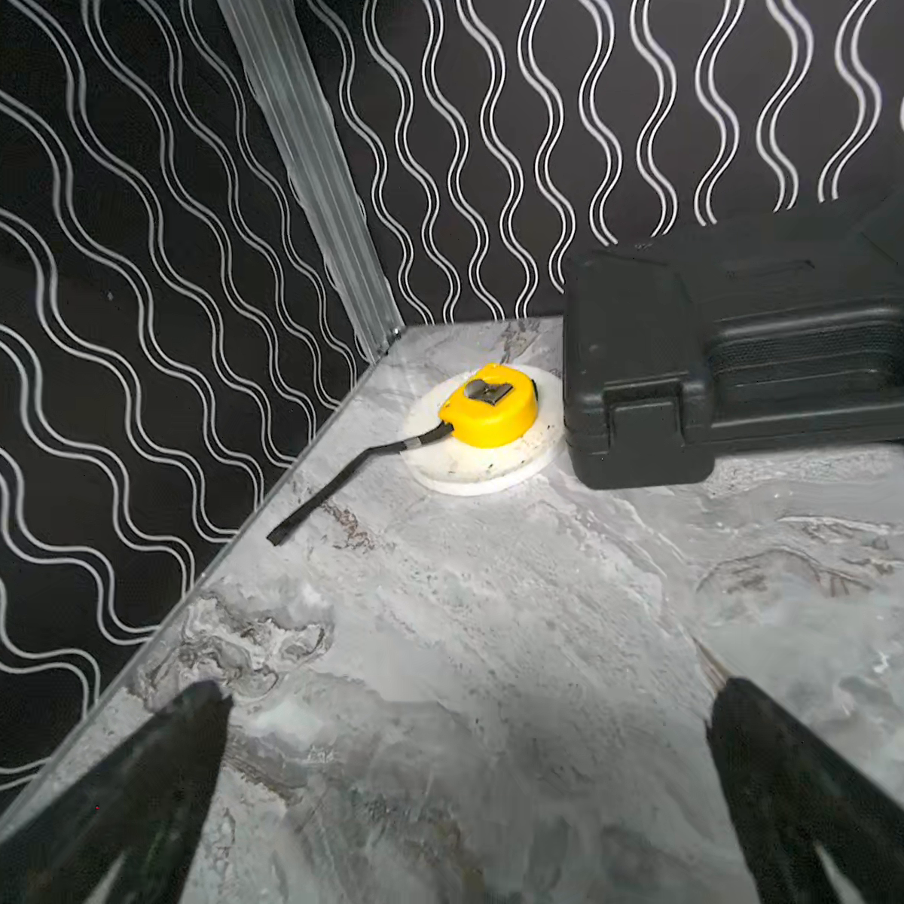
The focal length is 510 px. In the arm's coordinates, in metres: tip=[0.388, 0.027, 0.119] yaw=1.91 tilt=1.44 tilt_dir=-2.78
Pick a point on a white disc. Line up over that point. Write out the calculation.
White disc: pixel (457, 468)
Where the gripper would land: (549, 903)
Gap right in the image ~ -0.030 m
Gap up in the image ~ 0.196 m
Image right, in the arm's axes = (cos(yaw), sin(yaw)) = (cos(1.91), sin(1.91)) = (-0.333, 0.943)
Image up, in the arm's axes = (-sin(yaw), cos(yaw)) = (-0.943, -0.333)
Move = gap right * image right + gap up * image up = -0.030 * (-0.333, 0.943) + 0.196 * (-0.943, -0.333) = (-0.175, -0.094) m
Goal = tip + move = (0.388, 0.027) + (-0.175, -0.094) = (0.213, -0.067) m
Length of the move = sqrt((-0.175)**2 + (-0.094)**2) = 0.199 m
Lined up to begin with (within 0.02 m)? 0.199 >= 0.02, so no
